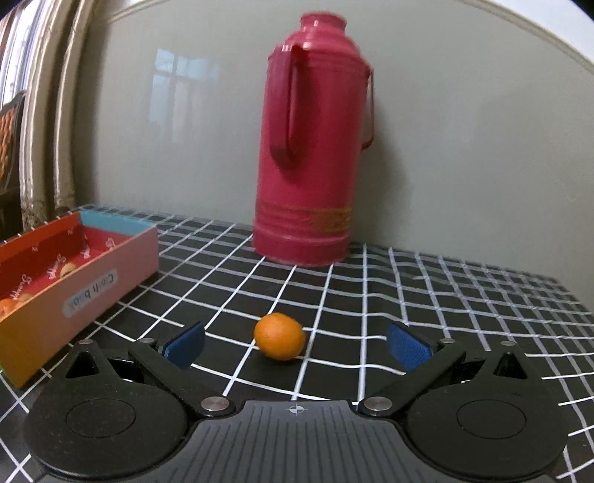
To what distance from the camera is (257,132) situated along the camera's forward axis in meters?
0.470

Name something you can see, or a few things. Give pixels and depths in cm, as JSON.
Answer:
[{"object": "small orange", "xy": [279, 336], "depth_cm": 19.5}, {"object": "tall pink-red thermos", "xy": [312, 149], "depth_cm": 31.5}]

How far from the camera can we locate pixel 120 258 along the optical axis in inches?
9.53

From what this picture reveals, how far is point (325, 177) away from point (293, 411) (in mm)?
311

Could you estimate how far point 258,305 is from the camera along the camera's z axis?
0.920 ft

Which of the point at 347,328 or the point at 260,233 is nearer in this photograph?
the point at 347,328

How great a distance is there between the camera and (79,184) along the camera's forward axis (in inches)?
23.83

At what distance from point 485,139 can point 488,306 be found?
0.302 metres

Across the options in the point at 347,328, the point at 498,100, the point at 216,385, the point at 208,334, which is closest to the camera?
the point at 216,385

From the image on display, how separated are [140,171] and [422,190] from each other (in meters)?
0.599

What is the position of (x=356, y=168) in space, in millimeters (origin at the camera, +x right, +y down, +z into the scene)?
(85, -123, 364)

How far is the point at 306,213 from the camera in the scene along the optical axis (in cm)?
35.0

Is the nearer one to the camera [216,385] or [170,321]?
[216,385]

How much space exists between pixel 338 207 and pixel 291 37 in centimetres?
25.3

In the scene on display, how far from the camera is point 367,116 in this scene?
0.395 m

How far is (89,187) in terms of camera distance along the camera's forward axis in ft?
1.971

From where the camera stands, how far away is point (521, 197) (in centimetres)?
39.4

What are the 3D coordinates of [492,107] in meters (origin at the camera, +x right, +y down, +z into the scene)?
(0.359, -0.273, 0.354)
